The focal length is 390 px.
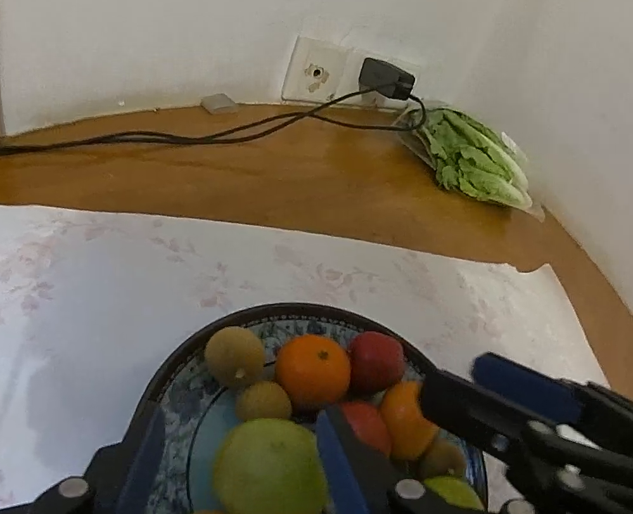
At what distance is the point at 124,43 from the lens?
11.77 inches

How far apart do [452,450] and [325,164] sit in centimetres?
29.5

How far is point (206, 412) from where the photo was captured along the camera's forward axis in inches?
6.03

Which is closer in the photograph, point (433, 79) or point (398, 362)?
point (398, 362)

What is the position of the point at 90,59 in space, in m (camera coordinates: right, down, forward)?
(-0.196, -0.195, 0.287)

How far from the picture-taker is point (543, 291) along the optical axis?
1.199ft

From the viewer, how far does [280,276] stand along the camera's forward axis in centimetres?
24.6

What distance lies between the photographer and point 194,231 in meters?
0.25

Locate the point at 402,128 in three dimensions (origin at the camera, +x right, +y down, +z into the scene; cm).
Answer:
(10.6, -15.4, 44.4)

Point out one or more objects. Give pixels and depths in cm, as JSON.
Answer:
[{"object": "red apple", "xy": [375, 362], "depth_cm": 17.8}, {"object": "dark patterned plate", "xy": [286, 310], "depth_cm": 19.7}, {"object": "white floral mat", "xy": [33, 324], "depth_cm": 15.4}, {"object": "brown round fruit", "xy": [234, 356], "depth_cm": 15.1}, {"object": "green apple", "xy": [270, 476], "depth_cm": 11.0}]

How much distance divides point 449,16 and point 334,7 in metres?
0.25

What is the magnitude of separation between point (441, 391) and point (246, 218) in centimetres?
20.0

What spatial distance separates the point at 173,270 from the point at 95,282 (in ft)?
0.15

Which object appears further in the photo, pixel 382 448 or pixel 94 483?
pixel 382 448

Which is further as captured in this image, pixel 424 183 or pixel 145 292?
pixel 424 183

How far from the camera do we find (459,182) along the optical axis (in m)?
0.46

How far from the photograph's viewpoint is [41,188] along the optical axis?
0.24m

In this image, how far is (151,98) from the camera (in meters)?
0.36
